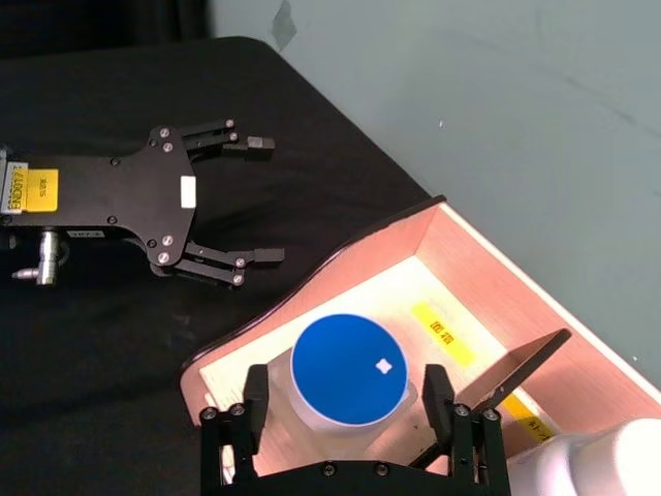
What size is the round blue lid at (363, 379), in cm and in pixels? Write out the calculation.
Real span ≈ 4.6 cm
Opposite edges: (300, 337), (398, 402)
Apparent span = sqrt((398 - 300)^2 + (402 - 337)^2) = 118 px
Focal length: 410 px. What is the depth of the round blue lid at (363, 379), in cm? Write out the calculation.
Distance from the camera = focal length * real span / apparent span = 410 * 4.6 / 118 = 16.0 cm
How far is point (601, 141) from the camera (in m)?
0.324
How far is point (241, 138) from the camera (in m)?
0.268
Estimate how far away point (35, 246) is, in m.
0.359
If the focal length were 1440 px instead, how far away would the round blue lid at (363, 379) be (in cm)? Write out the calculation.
Distance from the camera = focal length * real span / apparent span = 1440 * 4.6 / 118 = 56.1 cm
